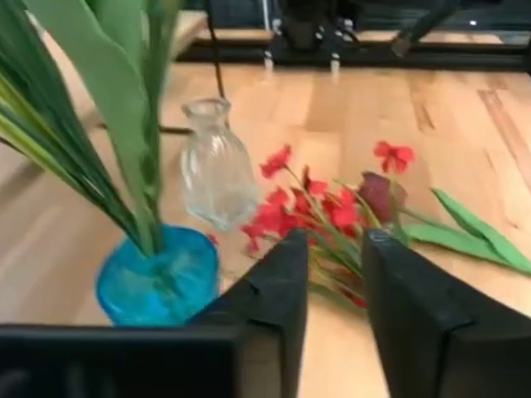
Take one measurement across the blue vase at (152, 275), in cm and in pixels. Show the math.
True span ≈ 6.8 cm
Edges: (98, 275), (218, 275)
Span in the image = 218 − 98 = 120 px
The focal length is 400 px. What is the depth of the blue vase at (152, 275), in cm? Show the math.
Distance from the camera = focal length × true span / span in the image = 400 × 6.8 / 120 = 22.7 cm
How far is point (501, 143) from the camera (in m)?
0.472
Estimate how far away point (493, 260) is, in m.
0.328
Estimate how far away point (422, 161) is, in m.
0.446
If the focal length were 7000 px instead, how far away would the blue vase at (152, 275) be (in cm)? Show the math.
Distance from the camera = focal length × true span / span in the image = 7000 × 6.8 / 120 = 396.7 cm
